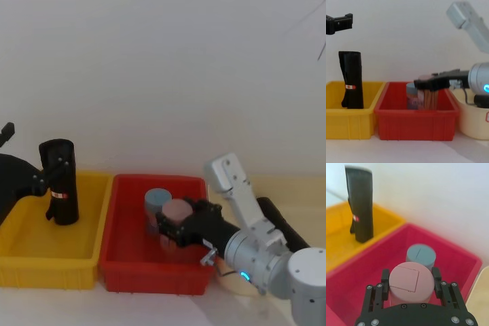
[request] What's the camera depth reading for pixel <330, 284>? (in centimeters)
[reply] About 21.2 cm
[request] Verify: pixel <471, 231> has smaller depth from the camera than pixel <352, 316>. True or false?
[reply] False
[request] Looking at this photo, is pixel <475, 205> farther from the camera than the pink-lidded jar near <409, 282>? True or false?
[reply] True
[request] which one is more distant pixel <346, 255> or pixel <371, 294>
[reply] Pixel <346, 255>
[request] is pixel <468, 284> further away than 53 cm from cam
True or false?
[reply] False
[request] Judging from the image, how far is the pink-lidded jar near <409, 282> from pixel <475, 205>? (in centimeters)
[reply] About 20.6 cm
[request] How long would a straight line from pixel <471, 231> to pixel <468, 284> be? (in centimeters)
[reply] About 12.6 cm
